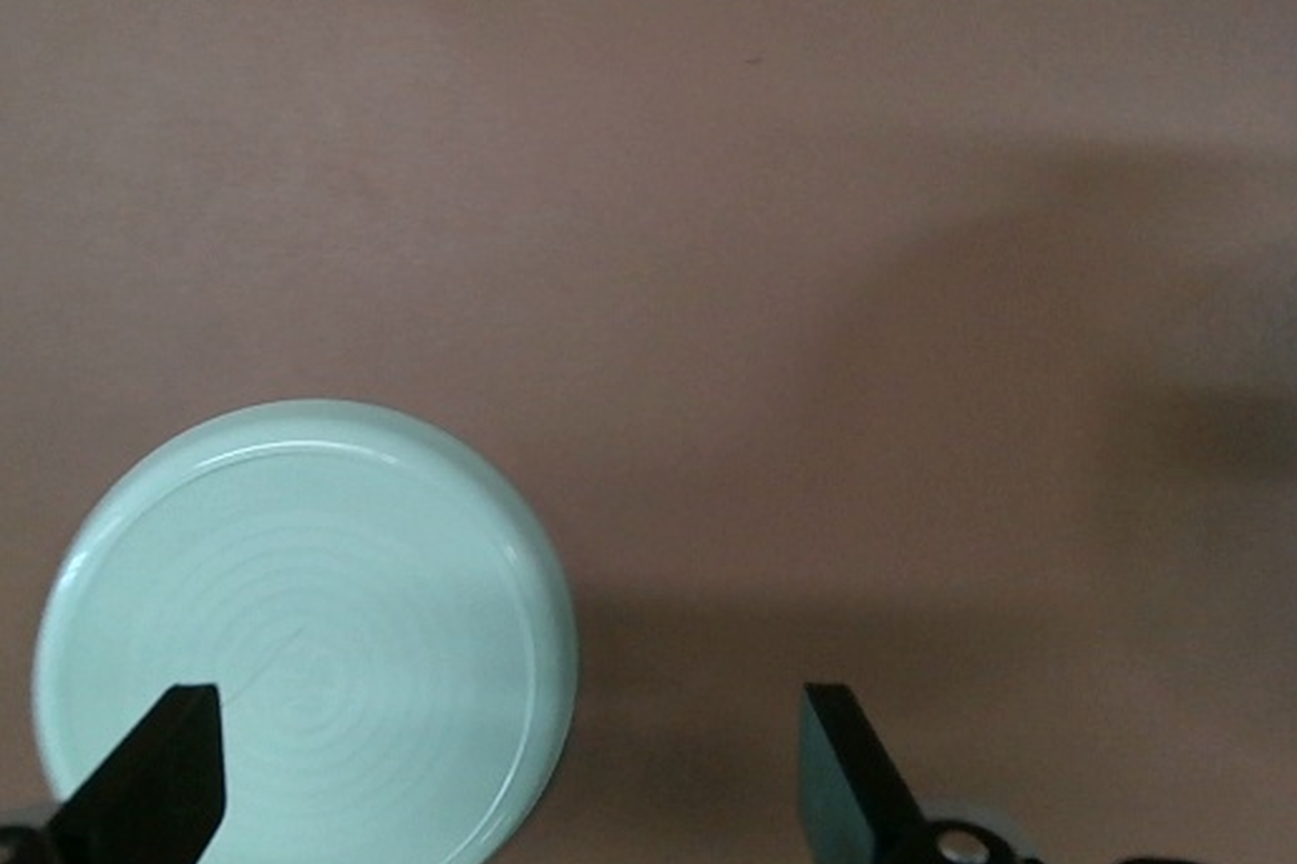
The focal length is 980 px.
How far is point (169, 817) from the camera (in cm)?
13.1
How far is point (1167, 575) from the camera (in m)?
0.356
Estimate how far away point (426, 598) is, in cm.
31.9
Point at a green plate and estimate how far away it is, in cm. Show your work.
Pixel: (303, 656)
Endpoints: (117, 485), (500, 846)
Apparent span = √((500 - 117)² + (846 - 485)²) = 526 px
Physical span ≈ 17.4 cm
Depth = focal length · physical span / apparent span = 980 · 17.4 / 526 = 32.4 cm
